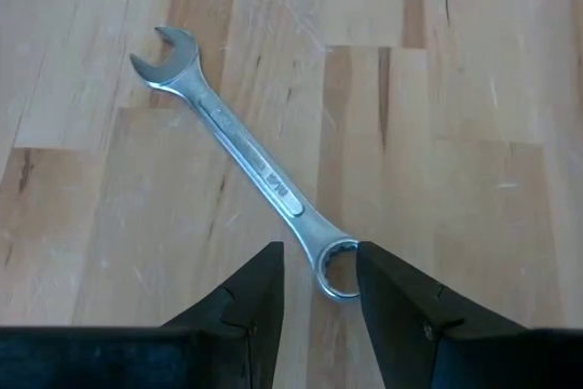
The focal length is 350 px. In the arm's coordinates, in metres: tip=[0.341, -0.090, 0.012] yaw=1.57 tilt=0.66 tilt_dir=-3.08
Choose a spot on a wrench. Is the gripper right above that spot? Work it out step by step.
Wrench: pixel (248, 168)
Spot straight below the gripper: (324, 265)
Error right in the picture ≈ -0.029 m
Error up in the picture ≈ 0.038 m
Picture right, in the arm's axes = (cos(yaw), sin(yaw)) = (cos(1.57), sin(1.57)) = (0.001, 1.000)
Picture up, in the arm's axes = (-sin(yaw), cos(yaw)) = (-1.000, 0.001)
Move = error right × picture right + error up × picture up = -0.029 × (0.001, 1.000) + 0.038 × (-1.000, 0.001) = (-0.038, -0.029) m
New position = tip + move = (0.341, -0.090) + (-0.038, -0.029) = (0.303, -0.119) m
Distance to move = √((-0.038)² + (-0.029)²) = 0.048 m
Lined up (within 0.02 m)? 0.048 ≥ 0.02, so no
